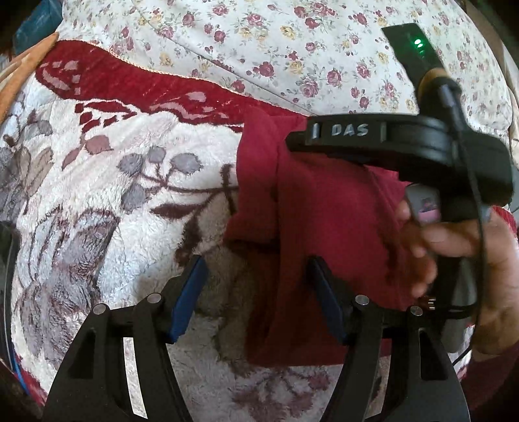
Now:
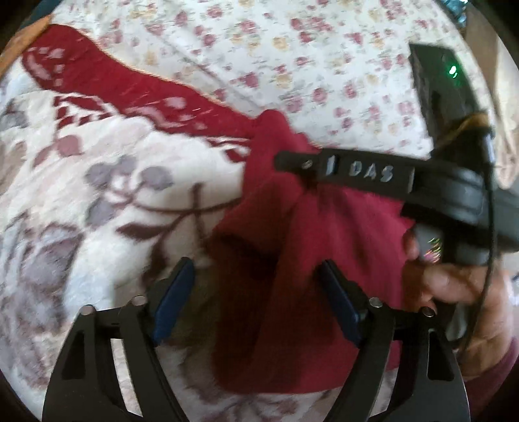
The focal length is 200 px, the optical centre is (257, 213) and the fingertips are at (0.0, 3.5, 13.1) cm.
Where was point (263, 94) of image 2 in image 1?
[279, 82]
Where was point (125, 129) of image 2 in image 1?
[152, 123]
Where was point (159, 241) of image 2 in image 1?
[192, 218]
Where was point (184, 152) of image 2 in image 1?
[210, 139]
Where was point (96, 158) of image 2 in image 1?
[126, 150]
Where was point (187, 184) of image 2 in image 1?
[215, 166]
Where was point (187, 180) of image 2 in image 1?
[215, 163]
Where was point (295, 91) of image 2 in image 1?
[310, 76]
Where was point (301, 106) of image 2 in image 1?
[317, 90]
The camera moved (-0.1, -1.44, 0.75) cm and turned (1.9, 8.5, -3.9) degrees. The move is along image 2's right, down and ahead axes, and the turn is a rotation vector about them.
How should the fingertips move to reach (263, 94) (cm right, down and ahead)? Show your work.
Match in image 1: (279, 82)
Lens distortion: too large to triangulate
Estimated depth ≈ 27.1 cm
Right of the camera ≈ 1.0 cm
Down from the camera ≈ -18.3 cm
From the fingertips = (right, down, depth) − fingertips = (1.0, -18.3, 27.1) − (0.0, 3.5, 13.1) = (1.0, -21.8, 14.0) cm
Between the fingers? no
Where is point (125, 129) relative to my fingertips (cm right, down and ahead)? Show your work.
Match in image 1: (152, 123)
Lens distortion: large, but it has little effect on this depth
Corrected for the turn = (152, 123) rotated by (-1.9, -8.5, 3.9) degrees = (120, 114)
Shift in y = 114 − 129 = -15 px
Pixels from centre = 114 − 213 = -99 px
Depth = (focal length × move down − pixels from centre × move ahead) ÷ shift = (200 × (-1.44) − (-99) × 0.75) ÷ (-15) = (-288 − (-74.25)) ÷ (-15) = -213.75 ÷ (-15) = 14.2 cm
Right of the camera ≈ -12.0 cm
Down from the camera ≈ -7.6 cm
From the fingertips = (right, down, depth) − fingertips = (-12.0, -7.6, 14.2) − (0.0, 3.5, 13.1) = (-12.0, -11.1, 1.1) cm
Between the fingers? no
